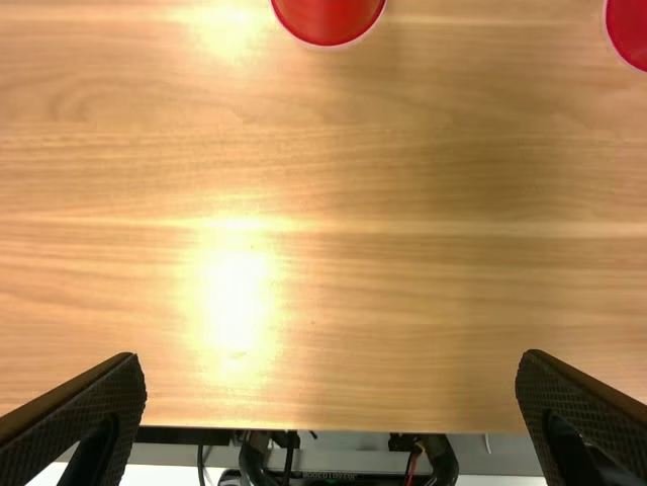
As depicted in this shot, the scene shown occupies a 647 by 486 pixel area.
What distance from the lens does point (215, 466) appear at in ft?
1.160

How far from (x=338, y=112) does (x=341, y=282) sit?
0.138 meters

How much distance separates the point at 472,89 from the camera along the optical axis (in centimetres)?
31.4

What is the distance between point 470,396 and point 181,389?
0.250 meters

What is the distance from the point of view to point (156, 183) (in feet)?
1.054

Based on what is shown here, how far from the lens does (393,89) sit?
0.314 m

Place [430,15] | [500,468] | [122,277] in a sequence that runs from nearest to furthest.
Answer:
[430,15], [122,277], [500,468]

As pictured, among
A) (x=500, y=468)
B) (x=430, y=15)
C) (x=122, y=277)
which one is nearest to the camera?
(x=430, y=15)

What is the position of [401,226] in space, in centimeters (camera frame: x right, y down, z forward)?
(6.1, -1.2, 32.6)

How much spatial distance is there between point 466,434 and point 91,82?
43.9cm

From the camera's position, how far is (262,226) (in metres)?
0.325

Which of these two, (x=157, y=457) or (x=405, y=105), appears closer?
(x=405, y=105)

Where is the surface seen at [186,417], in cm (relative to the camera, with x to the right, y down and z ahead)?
(-12.2, 15.4, 34.2)

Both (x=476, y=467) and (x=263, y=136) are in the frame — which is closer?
(x=263, y=136)

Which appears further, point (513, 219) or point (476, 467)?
point (476, 467)

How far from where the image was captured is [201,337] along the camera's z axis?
0.335m

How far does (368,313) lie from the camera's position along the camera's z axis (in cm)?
33.3

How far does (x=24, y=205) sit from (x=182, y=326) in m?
0.163

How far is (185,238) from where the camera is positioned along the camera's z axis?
1.069 feet

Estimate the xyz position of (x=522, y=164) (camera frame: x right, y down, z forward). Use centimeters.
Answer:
(15.9, -6.2, 32.0)

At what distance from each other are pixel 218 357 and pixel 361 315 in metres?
0.127

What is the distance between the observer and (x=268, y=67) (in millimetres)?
312

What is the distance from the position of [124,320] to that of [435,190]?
11.07 inches
